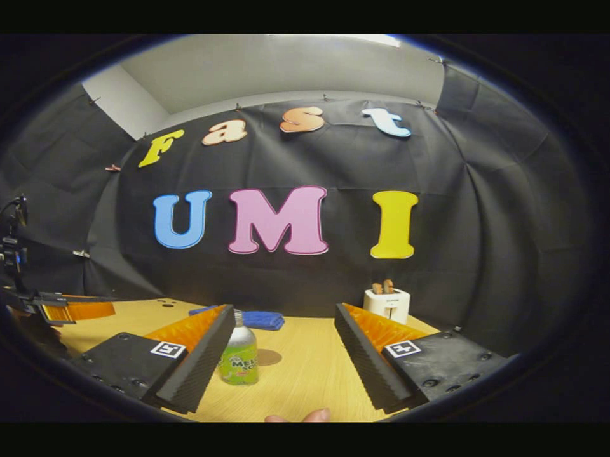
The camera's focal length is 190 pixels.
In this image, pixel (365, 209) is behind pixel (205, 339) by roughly 0.582 metres.
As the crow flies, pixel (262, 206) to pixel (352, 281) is 0.433 metres.
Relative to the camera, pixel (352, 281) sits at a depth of 0.632 metres.
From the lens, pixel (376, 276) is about 0.631 metres away.
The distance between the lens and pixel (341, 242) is 0.648 metres.
